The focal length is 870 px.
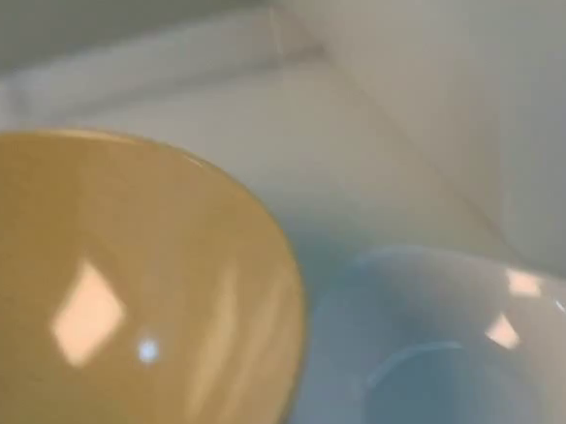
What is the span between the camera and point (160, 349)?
352mm

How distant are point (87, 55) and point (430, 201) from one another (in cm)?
25.7

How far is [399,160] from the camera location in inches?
18.81

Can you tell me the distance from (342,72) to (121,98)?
13.4 centimetres

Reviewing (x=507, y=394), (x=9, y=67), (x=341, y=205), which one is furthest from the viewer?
(x=9, y=67)

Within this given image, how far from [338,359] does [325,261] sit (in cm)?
7.1

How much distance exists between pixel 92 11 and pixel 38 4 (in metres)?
0.03

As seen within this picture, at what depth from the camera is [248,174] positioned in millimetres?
479

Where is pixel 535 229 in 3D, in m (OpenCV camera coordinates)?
(0.113, 0.008, 0.383)

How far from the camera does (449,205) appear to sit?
44.6 cm

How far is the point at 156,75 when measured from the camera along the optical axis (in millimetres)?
557

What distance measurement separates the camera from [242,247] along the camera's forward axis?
12.52 inches

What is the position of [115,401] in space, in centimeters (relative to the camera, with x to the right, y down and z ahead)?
(-6.6, 7.6, 35.2)

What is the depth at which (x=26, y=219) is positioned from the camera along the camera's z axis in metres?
0.37

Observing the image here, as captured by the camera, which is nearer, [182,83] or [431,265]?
[431,265]

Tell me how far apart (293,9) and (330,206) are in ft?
0.60

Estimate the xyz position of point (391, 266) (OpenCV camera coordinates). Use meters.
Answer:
(0.047, 0.024, 0.376)

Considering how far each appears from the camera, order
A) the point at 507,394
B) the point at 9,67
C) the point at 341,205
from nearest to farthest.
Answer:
the point at 507,394
the point at 341,205
the point at 9,67

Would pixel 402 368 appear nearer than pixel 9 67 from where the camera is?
Yes

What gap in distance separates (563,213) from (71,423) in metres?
0.22

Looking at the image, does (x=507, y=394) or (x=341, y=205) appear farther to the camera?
(x=341, y=205)

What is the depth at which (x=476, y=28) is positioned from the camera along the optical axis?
37.4cm

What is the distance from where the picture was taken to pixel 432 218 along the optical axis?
44.0 centimetres
